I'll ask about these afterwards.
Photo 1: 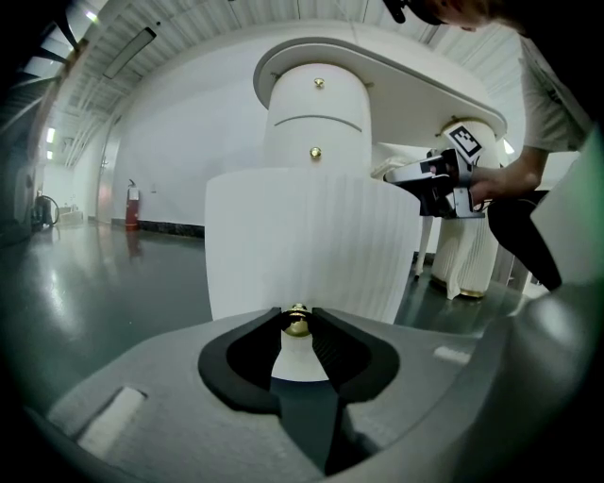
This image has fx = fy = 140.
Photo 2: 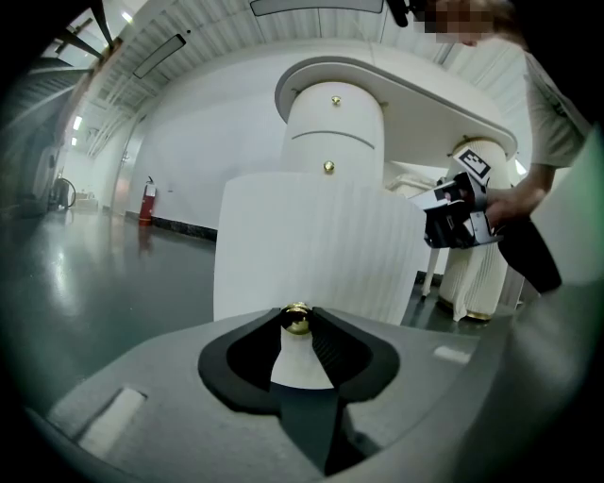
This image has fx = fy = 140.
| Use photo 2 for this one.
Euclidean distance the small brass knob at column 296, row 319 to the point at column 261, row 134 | 118.0 cm |
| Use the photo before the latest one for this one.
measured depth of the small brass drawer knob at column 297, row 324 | 9.8 cm |
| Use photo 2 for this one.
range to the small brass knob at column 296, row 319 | 10.4 cm |
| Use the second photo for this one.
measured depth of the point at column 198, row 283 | 37.3 cm |
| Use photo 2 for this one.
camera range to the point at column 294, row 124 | 37.8 cm |
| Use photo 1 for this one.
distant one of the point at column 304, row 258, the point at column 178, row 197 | The point at column 178, row 197 |
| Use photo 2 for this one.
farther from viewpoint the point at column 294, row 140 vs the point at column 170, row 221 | The point at column 170, row 221 |
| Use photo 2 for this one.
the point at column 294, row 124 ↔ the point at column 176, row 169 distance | 135.8 cm |
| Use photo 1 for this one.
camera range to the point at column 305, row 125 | 30.5 cm |
